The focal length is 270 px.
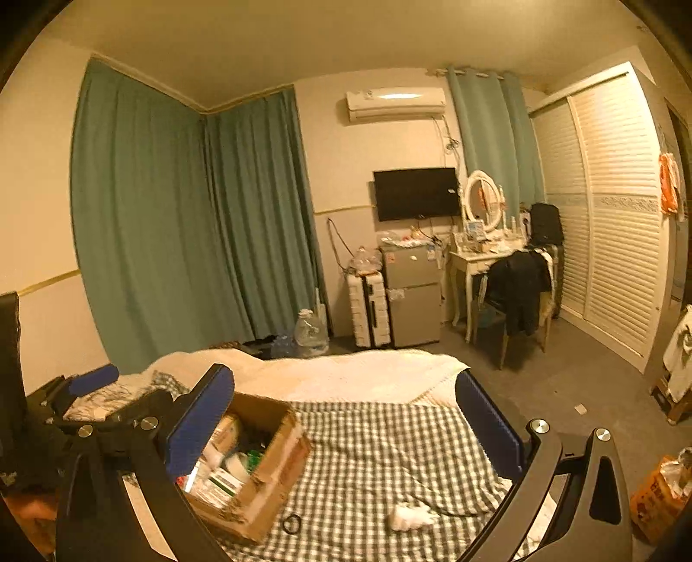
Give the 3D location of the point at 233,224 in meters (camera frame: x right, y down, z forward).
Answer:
(-1.048, -0.615, 2.307)

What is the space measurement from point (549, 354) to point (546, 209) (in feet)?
4.244

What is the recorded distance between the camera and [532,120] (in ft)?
5.782

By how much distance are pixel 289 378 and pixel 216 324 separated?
5.480 feet

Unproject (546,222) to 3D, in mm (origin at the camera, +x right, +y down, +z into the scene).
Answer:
(1796, -607, 1848)

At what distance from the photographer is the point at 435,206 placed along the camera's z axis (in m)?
2.108

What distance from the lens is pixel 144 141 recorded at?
119.2 centimetres

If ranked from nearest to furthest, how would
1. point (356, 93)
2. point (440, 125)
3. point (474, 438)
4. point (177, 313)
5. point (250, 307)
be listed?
point (474, 438)
point (177, 313)
point (356, 93)
point (440, 125)
point (250, 307)

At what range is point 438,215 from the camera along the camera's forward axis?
2.131 metres

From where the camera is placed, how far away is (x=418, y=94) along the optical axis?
69.43 inches

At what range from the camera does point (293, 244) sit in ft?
7.695

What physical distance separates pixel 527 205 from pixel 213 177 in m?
2.993

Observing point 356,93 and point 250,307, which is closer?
point 356,93

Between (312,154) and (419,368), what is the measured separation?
2.054 meters

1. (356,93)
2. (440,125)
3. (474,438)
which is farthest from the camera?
(440,125)

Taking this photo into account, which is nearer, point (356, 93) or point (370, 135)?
point (356, 93)

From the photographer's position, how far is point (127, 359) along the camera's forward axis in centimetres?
103.0

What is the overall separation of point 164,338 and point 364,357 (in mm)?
1313

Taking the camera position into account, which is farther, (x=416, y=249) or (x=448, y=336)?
(x=448, y=336)

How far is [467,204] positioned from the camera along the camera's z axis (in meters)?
2.049

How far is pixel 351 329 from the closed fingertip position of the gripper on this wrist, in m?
2.385

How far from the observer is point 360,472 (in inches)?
17.40

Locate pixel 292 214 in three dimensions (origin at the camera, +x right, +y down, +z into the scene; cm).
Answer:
(-47.5, -67.1, 228.5)

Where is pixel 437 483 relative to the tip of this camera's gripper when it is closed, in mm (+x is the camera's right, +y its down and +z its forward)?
(171, 327, 255)

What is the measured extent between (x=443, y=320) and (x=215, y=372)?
2.483 m

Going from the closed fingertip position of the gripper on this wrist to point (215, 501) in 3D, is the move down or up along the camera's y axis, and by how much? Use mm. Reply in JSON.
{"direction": "down", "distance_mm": 306}

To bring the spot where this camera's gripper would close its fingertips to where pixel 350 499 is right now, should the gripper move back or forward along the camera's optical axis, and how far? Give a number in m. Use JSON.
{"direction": "forward", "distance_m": 0.251}
